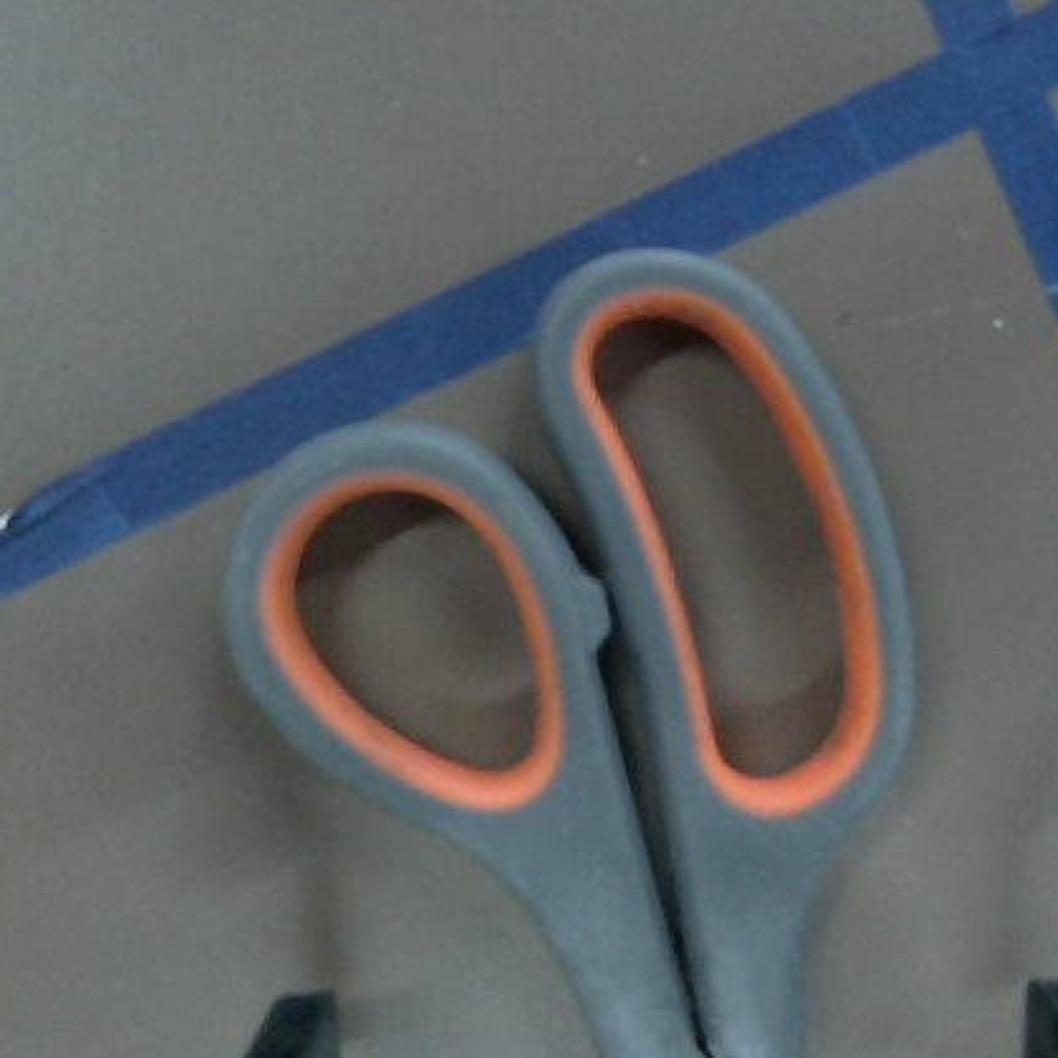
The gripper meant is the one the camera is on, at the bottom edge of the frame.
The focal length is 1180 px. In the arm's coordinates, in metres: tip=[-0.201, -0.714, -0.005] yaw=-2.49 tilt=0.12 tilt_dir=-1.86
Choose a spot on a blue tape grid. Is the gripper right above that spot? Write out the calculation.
Blue tape grid: at (998, 67)
Going straight down, the gripper lands at: (674, 1017)
Offset right in the picture ≈ 0.041 m
Offset up in the picture ≈ 0.122 m
Picture right, in the arm's axes = (cos(yaw), sin(yaw)) = (cos(-2.49), sin(-2.49)) = (-0.795, -0.606)
Picture up, in the arm's axes = (-sin(yaw), cos(yaw)) = (0.606, -0.795)
Move = offset right × picture right + offset up × picture up = 0.041 × (-0.795, -0.606) + 0.122 × (0.606, -0.795) = (0.041, -0.122) m
New position = tip + move = (-0.201, -0.714) + (0.041, -0.122) = (-0.160, -0.836) m
Distance to move = √(0.041² + (-0.122)²) = 0.129 m
Lined up (within 0.02 m)? 0.129 ≥ 0.02, so no
